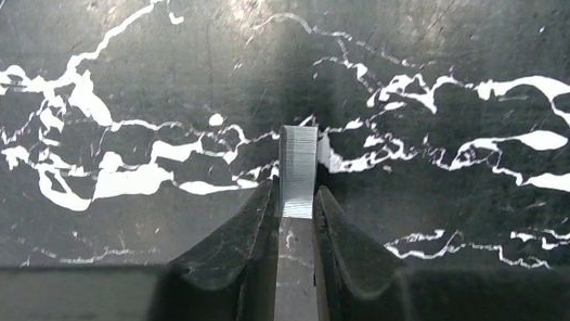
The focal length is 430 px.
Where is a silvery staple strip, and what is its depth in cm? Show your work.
Position in the image: (298, 140)
Opposite edges: (280, 171), (316, 173)
Apparent size = √((316 − 280)² + (173 − 171)²) = 36 px
Real size ≈ 1.2 cm
Depth = focal length × real size ÷ apparent size = 430 × 1.2 ÷ 36 = 14.3 cm
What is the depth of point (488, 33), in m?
0.131
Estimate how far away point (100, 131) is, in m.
0.150
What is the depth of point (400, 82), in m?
0.138
